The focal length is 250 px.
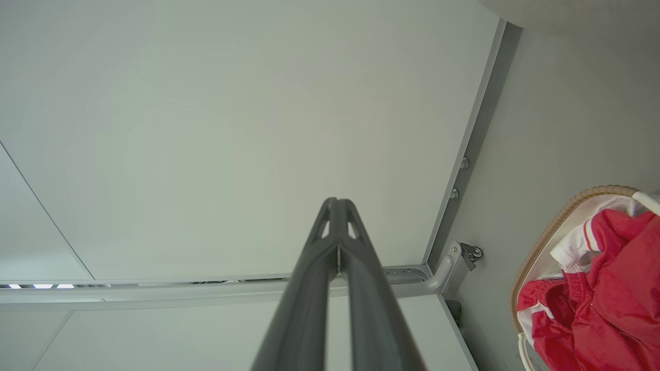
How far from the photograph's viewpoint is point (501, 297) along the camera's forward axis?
25.53 inches

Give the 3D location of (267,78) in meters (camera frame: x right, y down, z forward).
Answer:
(-0.139, -0.240, 0.565)

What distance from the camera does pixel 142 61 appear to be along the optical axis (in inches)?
20.36

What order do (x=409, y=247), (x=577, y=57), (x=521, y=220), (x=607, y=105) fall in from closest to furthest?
(x=607, y=105) < (x=577, y=57) < (x=521, y=220) < (x=409, y=247)

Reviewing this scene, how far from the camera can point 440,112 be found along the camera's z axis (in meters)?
0.635

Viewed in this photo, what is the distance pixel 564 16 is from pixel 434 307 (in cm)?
79.1

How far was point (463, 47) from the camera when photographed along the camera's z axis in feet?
1.823

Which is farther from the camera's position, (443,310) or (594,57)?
(443,310)

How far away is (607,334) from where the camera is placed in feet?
0.963

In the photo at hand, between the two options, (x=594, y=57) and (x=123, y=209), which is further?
(x=123, y=209)

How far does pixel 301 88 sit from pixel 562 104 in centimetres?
53.4

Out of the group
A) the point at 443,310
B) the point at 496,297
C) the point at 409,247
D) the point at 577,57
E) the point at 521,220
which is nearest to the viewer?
the point at 577,57

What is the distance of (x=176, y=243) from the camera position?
0.789 m

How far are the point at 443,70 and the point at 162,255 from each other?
3.191ft

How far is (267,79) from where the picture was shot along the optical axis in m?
0.567

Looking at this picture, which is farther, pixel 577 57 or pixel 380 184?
pixel 380 184

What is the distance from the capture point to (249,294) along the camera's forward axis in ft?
2.573

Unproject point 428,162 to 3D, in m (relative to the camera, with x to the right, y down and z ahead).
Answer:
(0.281, -0.063, 0.712)

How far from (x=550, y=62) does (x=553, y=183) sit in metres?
0.246

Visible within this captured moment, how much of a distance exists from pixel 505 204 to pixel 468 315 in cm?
39.5

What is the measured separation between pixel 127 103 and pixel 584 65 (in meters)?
0.920

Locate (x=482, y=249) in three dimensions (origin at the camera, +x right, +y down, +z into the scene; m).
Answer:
(0.440, 0.184, 0.718)

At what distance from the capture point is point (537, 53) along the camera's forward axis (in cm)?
52.4
